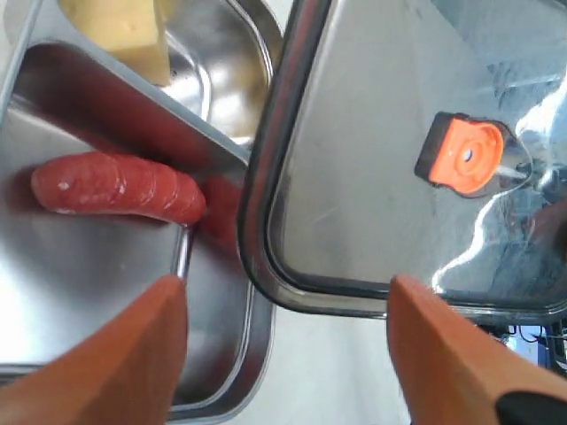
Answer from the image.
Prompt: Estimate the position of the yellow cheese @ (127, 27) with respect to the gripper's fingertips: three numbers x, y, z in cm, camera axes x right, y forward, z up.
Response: (-7.3, 8.2, 10.8)

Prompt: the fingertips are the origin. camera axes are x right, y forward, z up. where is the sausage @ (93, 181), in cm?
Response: (-8.5, 7.4, 3.6)

